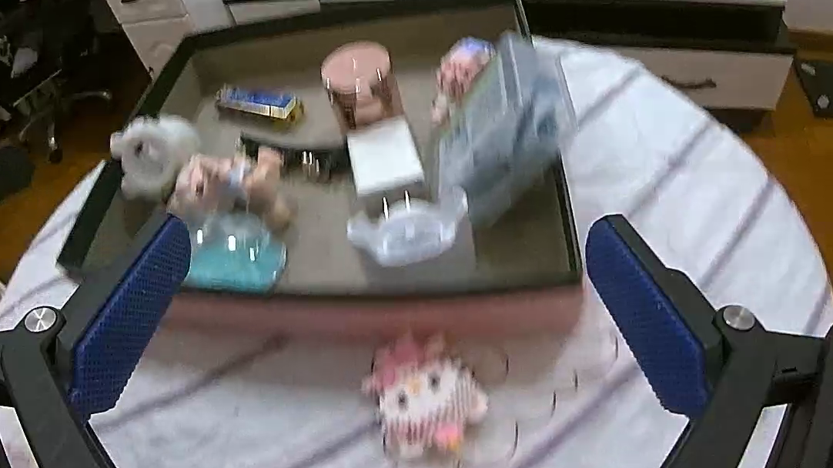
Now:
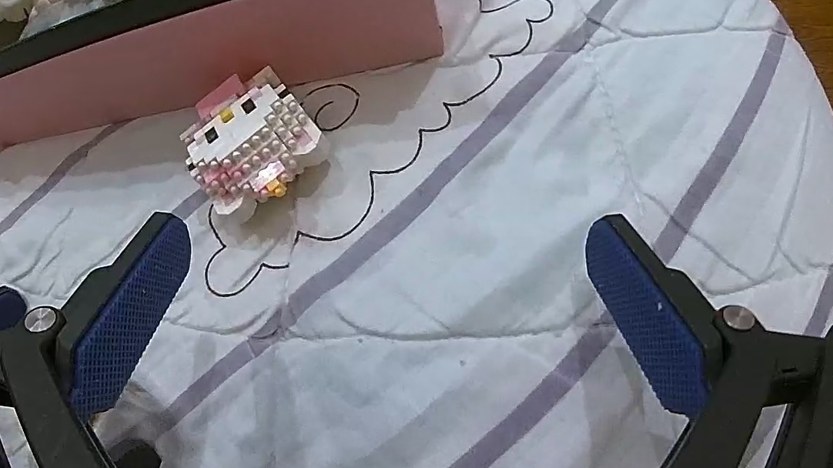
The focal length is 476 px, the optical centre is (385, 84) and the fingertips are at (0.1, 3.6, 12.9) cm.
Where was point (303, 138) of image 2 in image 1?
[474, 408]
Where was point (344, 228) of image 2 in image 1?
[493, 464]
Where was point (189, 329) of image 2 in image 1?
out of view
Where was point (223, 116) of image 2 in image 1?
[412, 385]
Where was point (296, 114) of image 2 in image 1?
[470, 391]
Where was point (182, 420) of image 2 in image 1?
out of view
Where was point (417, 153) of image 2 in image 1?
[551, 411]
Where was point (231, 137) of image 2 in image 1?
[421, 405]
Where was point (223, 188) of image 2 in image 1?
[408, 437]
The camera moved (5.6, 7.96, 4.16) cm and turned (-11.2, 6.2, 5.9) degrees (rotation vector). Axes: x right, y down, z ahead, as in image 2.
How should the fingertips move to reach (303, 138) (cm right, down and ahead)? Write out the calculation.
In image 1: (474, 408)
Lens distortion: too large to triangulate
Estimated depth ~ 14.9 cm
Right of the camera = (x - centre x) * depth / focal length = (303 - 385) * 14.9 / 476 = -2.6 cm
Down from the camera = (y - centre y) * depth / focal length = (138 - 84) * 14.9 / 476 = 1.7 cm
From the fingertips = (right, down, depth) - fingertips = (-2.6, 1.7, 14.9) - (0.1, 3.6, 12.9) = (-2.7, -1.9, 2.0) cm
Would the fingertips close on that exact spot? no
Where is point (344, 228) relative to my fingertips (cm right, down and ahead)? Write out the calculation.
In image 1: (493, 464)
Lens distortion: too large to triangulate
Estimated depth ~ 14.3 cm
Right of the camera ~ -1.3 cm
Down from the camera ~ 4.5 cm
From the fingertips = (right, down, depth) - fingertips = (-1.3, 4.5, 14.3) - (0.1, 3.6, 12.9) = (-1.4, 0.9, 1.4) cm
Would the fingertips close on that exact spot? maybe
